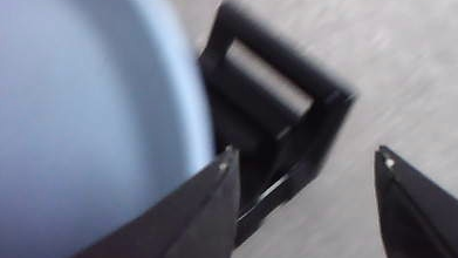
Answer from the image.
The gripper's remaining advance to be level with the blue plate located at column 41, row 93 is 8.7 cm.
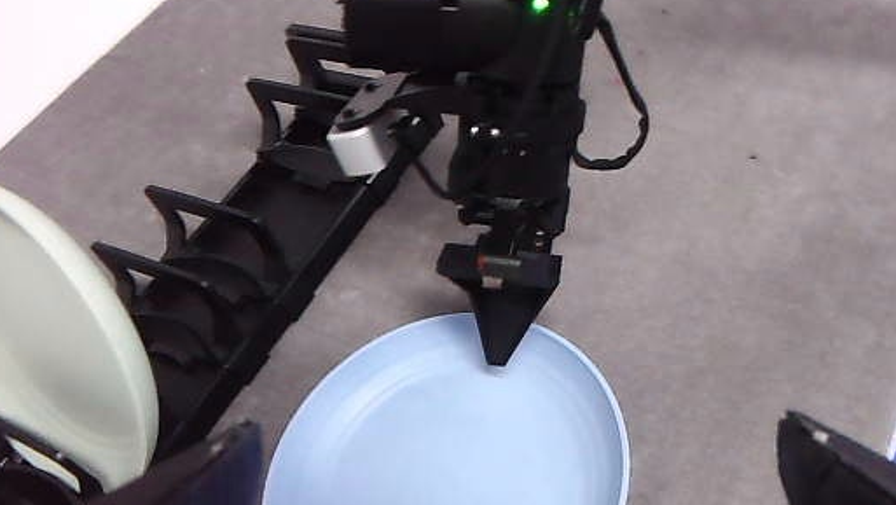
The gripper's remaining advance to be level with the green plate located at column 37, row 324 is 31.1 cm.
